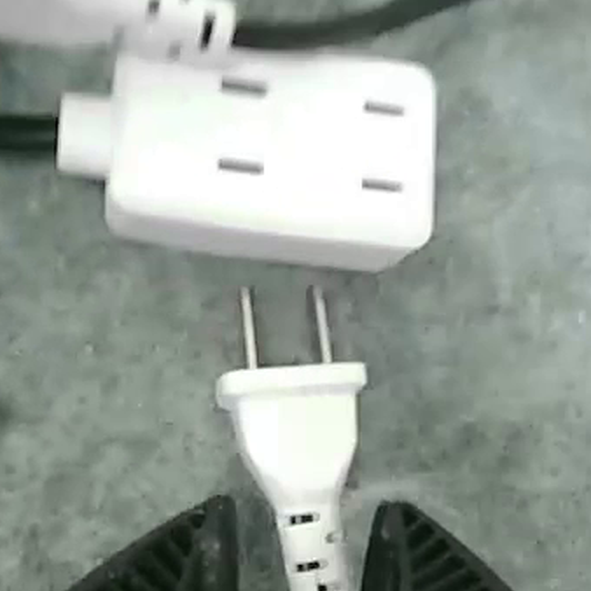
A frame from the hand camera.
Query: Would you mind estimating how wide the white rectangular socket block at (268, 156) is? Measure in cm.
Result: 2.9 cm.
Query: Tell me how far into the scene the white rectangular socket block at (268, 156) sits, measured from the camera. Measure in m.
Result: 0.115 m.
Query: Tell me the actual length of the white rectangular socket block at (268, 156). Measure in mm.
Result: 57 mm.
